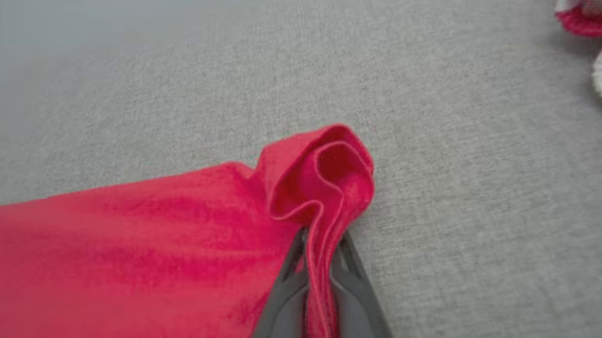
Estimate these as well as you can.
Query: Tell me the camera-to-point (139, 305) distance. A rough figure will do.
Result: 10 cm
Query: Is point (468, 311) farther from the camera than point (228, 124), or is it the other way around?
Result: Point (228, 124)
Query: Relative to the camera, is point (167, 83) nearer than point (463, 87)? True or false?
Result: False
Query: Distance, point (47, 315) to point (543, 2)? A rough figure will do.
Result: 28 cm
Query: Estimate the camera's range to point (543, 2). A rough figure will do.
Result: 17 cm
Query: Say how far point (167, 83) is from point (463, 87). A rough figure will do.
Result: 17 cm
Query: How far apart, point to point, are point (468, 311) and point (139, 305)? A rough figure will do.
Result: 11 cm
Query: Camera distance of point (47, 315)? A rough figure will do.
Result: 10 cm
